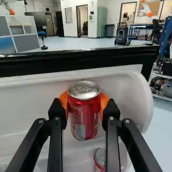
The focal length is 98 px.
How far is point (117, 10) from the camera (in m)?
6.599
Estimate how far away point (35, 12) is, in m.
7.323
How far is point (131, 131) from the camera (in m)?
0.108
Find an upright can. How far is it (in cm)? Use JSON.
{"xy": [84, 117], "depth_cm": 15.3}
